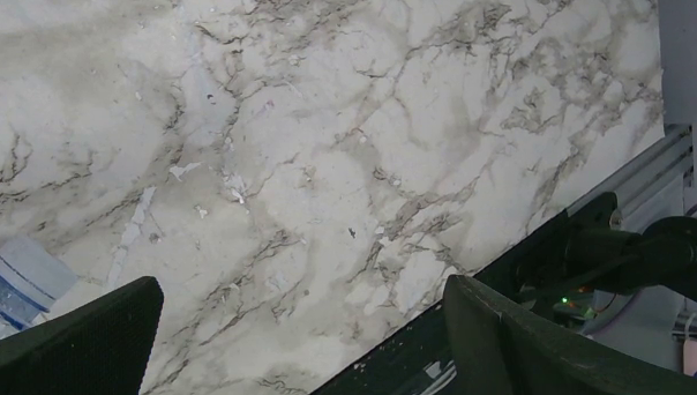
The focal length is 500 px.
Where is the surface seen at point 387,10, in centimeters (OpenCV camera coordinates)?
(2.7, -13.0, 35.8)

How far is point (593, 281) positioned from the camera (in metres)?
0.492

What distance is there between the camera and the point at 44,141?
231 mm

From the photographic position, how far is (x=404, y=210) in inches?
15.15

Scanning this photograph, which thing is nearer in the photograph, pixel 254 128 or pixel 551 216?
pixel 254 128

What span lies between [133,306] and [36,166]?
0.481ft

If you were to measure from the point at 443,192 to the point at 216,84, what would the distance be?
8.16 inches

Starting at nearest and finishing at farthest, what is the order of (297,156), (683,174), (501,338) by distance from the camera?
1. (501,338)
2. (297,156)
3. (683,174)

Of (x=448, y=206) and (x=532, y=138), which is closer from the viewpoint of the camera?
(x=448, y=206)

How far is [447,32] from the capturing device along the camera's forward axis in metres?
0.398

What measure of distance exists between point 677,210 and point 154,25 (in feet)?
2.392

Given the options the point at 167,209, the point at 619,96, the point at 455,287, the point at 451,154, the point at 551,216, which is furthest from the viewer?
the point at 619,96

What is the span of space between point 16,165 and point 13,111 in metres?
0.025

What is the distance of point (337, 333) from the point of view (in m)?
0.352

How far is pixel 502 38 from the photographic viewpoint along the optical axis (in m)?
0.441

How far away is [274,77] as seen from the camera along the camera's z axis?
30.6 cm

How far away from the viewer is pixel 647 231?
0.462 meters

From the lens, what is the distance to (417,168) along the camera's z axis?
38.9 cm

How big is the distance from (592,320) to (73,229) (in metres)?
0.557

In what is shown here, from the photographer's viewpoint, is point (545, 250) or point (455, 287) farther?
point (545, 250)

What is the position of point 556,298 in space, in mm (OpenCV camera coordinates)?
(206, 101, 500)

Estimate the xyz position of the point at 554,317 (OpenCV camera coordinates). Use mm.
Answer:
(212, 124, 519)

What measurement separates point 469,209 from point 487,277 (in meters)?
0.071
